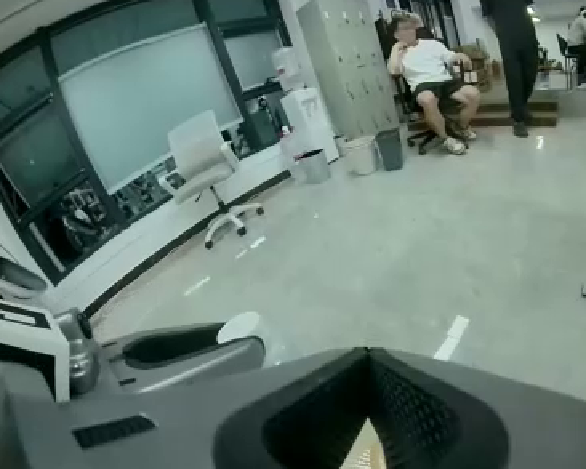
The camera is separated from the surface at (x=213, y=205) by 2.5 metres.
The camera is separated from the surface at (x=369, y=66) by 2.6 metres.
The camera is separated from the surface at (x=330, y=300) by 0.9 metres.
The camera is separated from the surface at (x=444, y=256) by 0.8 metres.
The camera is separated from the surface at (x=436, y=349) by 0.5 metres.
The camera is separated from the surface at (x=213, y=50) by 2.4 metres.
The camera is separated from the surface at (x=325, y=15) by 2.1 metres.
